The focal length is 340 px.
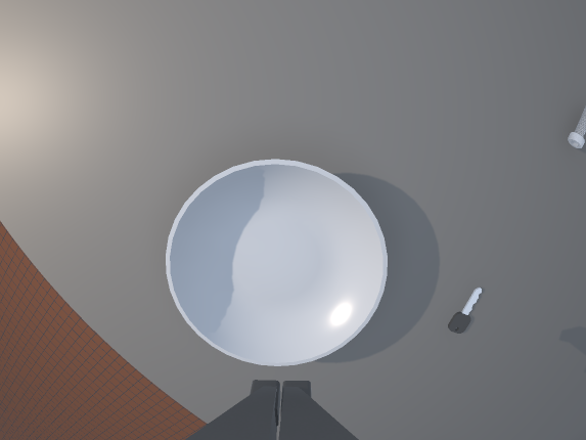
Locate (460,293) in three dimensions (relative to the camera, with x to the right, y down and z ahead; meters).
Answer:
(0.138, 0.060, 0.251)

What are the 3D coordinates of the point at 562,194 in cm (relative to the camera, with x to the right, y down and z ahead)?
(23.9, -2.4, 23.3)

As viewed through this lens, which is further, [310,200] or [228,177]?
[310,200]

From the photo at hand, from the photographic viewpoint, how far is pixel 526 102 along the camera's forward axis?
0.214 m

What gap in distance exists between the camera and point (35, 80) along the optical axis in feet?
0.664

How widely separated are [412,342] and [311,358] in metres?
0.094

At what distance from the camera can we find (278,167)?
0.199 meters

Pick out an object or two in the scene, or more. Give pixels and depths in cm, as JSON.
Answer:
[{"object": "bowl", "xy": [276, 262], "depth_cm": 23.7}, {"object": "key", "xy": [463, 316], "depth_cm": 25.3}, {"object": "bolt", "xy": [580, 128], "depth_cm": 20.9}]

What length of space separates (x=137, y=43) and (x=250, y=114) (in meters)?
0.100

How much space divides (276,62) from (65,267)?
0.762 ft

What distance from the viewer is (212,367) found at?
0.263 meters

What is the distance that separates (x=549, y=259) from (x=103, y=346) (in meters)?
1.395

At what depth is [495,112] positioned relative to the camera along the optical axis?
216 millimetres

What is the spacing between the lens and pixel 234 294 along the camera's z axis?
0.792 ft

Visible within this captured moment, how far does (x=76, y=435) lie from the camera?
1270 mm

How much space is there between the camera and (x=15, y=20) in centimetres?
18.7

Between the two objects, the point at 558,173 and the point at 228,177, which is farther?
the point at 558,173
